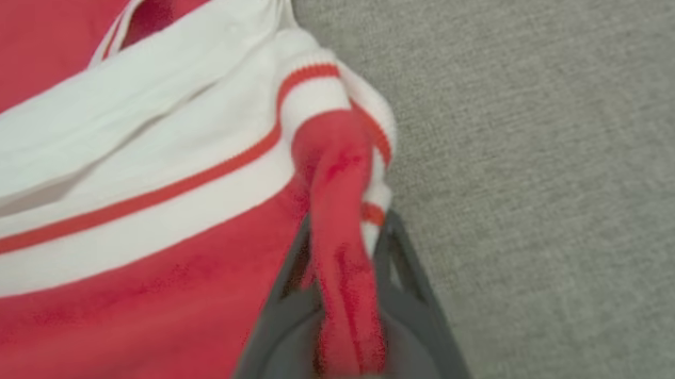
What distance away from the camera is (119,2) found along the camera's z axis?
7.04 inches

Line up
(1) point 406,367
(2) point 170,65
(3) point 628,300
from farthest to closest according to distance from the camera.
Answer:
(2) point 170,65 > (3) point 628,300 > (1) point 406,367

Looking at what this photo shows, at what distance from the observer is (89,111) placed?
0.456ft

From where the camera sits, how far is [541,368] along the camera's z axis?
113mm

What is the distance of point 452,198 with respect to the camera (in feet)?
0.437

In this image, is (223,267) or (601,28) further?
(601,28)

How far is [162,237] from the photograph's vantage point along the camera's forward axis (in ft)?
0.412

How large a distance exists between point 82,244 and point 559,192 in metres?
0.118

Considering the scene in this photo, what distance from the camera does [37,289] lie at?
12.8 centimetres

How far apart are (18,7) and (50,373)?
0.138 meters

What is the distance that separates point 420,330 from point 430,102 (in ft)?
0.284

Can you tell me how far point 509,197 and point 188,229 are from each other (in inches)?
3.13

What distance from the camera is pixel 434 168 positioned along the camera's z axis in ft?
0.452

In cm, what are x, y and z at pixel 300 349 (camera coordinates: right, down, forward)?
(-0.5, 2.3, 7.4)

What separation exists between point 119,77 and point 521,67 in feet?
0.364

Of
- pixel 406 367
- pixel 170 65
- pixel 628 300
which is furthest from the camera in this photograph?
pixel 170 65

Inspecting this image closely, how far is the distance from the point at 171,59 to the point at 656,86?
0.130m

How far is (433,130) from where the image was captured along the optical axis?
0.142m

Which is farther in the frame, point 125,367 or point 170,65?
point 170,65

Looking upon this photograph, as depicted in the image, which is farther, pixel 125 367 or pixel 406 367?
pixel 125 367

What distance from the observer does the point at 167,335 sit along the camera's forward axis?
118mm

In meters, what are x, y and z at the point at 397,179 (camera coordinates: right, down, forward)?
(0.016, -0.003, 0.138)

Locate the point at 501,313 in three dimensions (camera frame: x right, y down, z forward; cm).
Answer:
(3.8, 2.9, 11.9)
